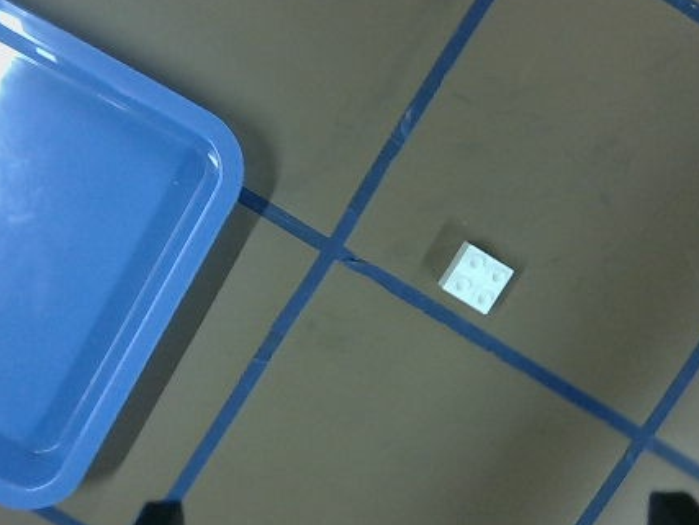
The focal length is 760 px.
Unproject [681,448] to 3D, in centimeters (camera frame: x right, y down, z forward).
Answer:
(21.6, 12.1, 49.7)

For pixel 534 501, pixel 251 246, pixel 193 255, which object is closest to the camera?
pixel 193 255

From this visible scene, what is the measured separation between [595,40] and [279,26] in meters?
0.19

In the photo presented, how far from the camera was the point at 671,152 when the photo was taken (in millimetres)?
467

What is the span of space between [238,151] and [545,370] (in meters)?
0.24

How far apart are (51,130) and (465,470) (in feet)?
1.10

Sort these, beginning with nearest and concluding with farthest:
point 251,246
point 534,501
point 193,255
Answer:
point 193,255, point 251,246, point 534,501

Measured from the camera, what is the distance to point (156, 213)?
0.47 m

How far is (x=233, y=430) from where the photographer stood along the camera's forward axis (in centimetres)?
48.8

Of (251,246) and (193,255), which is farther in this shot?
(251,246)

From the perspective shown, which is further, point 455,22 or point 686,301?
point 686,301

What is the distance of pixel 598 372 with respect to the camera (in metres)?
0.49

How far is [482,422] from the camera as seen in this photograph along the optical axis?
0.49 m

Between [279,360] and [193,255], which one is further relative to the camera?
[279,360]

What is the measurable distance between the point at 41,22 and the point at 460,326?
11.92 inches

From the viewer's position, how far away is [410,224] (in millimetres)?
471

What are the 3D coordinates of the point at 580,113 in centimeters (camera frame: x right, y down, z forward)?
(14.1, -9.1, 46.2)

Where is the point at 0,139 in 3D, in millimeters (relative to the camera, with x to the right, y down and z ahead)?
(-209, -74, 457)

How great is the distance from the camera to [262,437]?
0.49 metres

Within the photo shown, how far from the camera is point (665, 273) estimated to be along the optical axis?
47.9 centimetres

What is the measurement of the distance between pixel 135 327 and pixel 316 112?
171 mm

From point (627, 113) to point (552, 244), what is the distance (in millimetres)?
92

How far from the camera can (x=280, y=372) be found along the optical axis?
0.48 m
